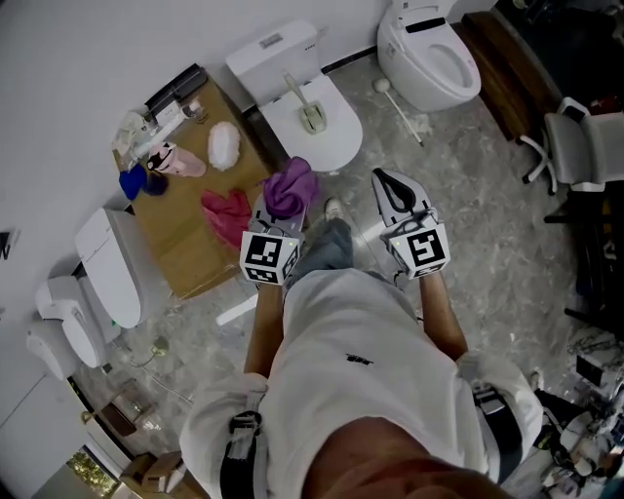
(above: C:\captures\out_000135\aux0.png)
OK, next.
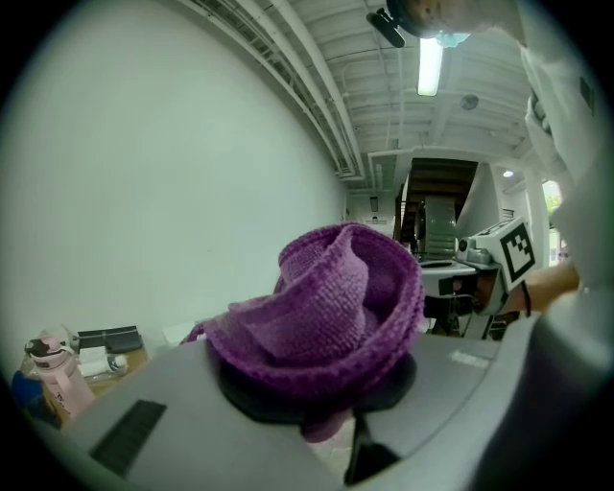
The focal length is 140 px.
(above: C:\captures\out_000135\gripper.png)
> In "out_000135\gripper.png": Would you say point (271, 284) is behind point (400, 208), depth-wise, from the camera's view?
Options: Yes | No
No
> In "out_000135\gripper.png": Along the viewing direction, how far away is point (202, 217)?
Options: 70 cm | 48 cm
70 cm
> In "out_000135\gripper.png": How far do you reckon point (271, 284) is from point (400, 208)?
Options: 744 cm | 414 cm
414 cm
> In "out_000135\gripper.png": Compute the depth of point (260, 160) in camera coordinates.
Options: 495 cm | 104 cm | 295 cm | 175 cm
104 cm
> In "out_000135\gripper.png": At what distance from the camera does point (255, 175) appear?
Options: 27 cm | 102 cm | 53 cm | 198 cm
102 cm
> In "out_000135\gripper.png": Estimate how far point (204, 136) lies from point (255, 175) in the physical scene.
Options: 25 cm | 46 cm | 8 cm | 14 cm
46 cm
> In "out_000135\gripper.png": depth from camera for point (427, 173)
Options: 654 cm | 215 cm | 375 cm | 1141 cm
215 cm
